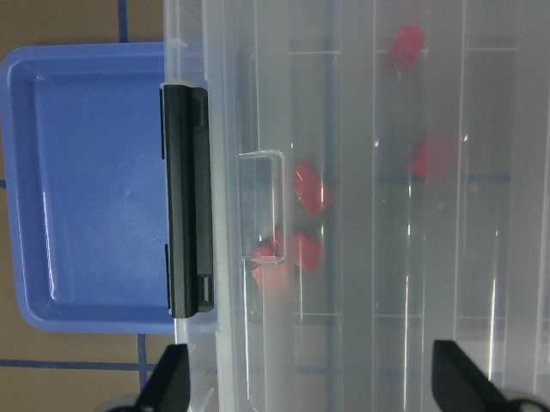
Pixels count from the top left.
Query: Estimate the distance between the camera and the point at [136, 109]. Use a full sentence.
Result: Seen from the camera, the point at [136, 109] lies at a depth of 46.8 centimeters.
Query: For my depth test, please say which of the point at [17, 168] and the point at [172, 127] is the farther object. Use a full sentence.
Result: Seen from the camera, of the point at [17, 168] and the point at [172, 127] the further one is the point at [17, 168].
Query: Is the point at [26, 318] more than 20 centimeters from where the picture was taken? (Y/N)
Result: Y.
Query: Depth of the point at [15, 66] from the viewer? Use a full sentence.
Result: From the viewpoint of this photo, the point at [15, 66] is 44.6 centimeters away.
